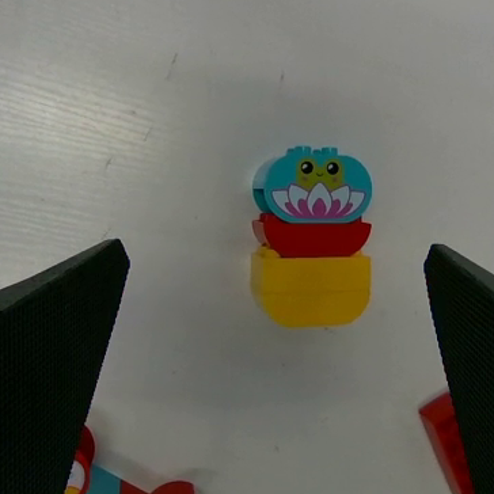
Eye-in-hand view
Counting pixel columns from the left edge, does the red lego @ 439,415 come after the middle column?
Yes
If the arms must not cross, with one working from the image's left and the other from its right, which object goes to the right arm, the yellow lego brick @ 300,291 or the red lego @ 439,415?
The red lego
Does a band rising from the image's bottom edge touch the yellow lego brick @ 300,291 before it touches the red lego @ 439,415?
No
